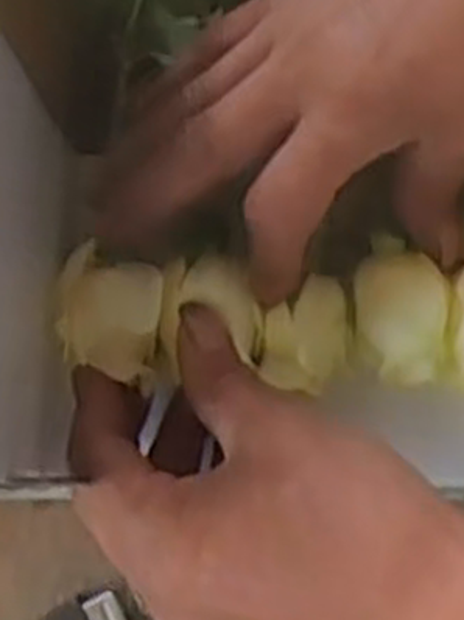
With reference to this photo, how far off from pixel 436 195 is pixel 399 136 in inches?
1.85

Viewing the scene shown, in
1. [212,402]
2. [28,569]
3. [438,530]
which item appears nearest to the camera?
[438,530]

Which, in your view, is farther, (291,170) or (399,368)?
(399,368)

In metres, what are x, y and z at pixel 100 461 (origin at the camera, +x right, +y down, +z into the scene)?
(-0.040, 0.045, 0.359)

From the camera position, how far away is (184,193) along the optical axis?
0.379 m

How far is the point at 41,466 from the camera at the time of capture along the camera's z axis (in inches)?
15.76

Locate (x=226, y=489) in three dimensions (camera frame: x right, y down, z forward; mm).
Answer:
(-1, 51, 341)

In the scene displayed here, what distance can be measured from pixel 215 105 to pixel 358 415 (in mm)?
123

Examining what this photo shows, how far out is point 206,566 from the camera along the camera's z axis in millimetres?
334

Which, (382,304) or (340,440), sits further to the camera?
(382,304)

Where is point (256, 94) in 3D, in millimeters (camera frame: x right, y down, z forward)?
(8, -67, 359)

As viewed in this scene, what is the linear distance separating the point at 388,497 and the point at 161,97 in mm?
158

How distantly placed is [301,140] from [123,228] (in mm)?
80

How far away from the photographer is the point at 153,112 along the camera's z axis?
395 millimetres

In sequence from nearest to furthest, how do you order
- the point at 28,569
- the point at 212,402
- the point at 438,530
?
the point at 438,530 → the point at 212,402 → the point at 28,569

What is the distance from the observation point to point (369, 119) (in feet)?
1.122

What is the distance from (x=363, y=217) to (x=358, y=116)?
0.086 m

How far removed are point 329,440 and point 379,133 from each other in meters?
0.092

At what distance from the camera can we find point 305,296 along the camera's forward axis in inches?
15.57

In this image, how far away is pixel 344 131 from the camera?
0.342m

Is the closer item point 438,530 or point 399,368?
point 438,530

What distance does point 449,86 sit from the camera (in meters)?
0.346

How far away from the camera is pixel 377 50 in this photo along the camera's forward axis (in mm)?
338
